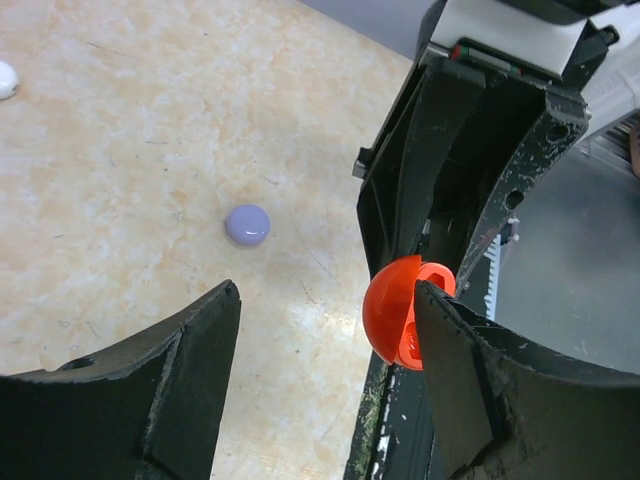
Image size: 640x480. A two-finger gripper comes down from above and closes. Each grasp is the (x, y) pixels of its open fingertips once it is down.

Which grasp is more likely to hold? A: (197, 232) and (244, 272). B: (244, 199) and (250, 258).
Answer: B

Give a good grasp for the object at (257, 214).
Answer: [[217, 218], [275, 237]]

